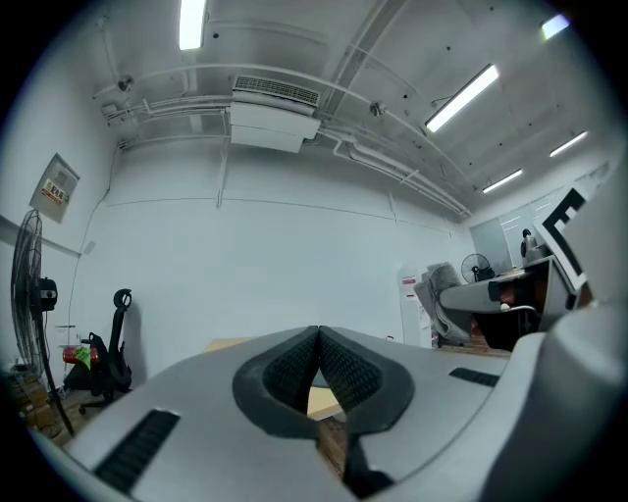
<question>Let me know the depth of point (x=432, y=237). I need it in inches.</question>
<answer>Somewhere near 104.9 in.</answer>
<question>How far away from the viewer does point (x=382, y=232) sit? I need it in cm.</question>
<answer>Somewhere near 215.6 cm.</answer>
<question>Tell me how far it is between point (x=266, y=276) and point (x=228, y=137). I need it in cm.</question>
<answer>It comes to 192.2 cm.</answer>
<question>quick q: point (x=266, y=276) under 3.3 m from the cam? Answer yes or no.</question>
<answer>yes</answer>
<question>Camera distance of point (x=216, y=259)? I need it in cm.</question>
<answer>Estimated at 129.0 cm.</answer>
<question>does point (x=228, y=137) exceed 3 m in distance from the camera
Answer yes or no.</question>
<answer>no</answer>
